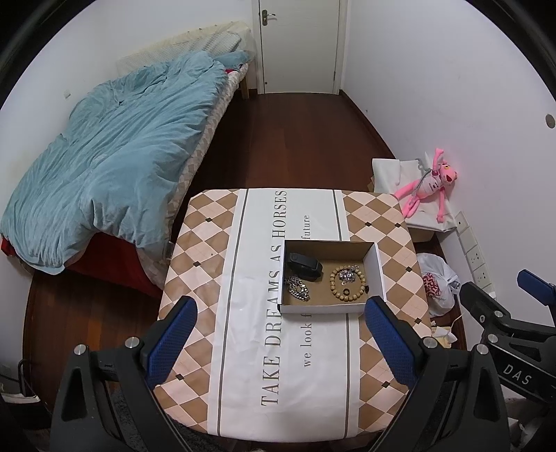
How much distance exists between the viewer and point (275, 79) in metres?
1.866

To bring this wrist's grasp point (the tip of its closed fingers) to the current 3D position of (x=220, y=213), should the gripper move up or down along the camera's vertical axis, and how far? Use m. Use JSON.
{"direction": "up", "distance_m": 0.090}

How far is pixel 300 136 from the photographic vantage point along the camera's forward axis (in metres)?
1.481

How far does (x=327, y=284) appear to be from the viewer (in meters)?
0.403

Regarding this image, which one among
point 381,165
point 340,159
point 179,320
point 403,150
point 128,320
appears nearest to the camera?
point 179,320

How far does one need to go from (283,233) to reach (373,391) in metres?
0.380

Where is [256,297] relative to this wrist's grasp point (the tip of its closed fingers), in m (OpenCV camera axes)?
(-0.043, 0.082, 0.262)

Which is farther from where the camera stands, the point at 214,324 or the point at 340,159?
the point at 340,159

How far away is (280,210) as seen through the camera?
0.506 meters

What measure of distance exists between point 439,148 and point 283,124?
4.022 ft

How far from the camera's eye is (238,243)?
45.7cm

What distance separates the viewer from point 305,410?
0.896 ft

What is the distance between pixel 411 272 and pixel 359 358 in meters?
0.222

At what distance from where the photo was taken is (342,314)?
36.9 cm

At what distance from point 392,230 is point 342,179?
822 millimetres

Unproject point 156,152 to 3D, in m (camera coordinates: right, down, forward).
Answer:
(-0.321, -0.220, 0.462)

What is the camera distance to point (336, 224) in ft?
1.578

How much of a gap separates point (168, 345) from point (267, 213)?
17.28 inches

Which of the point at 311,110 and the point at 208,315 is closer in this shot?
the point at 208,315

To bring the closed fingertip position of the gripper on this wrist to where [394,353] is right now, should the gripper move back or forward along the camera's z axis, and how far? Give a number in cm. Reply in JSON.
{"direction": "back", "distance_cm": 5.7}

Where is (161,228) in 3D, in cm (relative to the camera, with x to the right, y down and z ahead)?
(-28.1, -2.0, 45.2)

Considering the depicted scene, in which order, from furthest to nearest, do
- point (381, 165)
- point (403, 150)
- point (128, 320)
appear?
point (403, 150) → point (381, 165) → point (128, 320)

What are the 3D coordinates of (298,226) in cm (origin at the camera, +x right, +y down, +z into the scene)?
(4.3, -2.2, 47.9)

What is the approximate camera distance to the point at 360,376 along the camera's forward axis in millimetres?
301

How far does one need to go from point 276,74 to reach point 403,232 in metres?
2.220

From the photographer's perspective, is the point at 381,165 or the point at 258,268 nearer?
the point at 258,268

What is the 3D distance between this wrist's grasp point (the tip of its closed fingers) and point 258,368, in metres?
0.273
